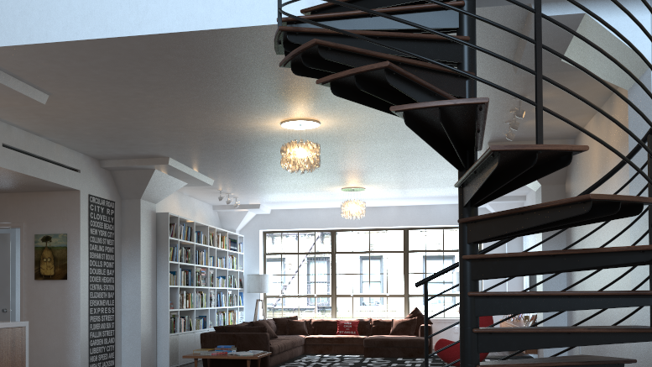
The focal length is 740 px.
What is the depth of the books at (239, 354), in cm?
1068.0
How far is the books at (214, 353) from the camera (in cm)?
1077.0
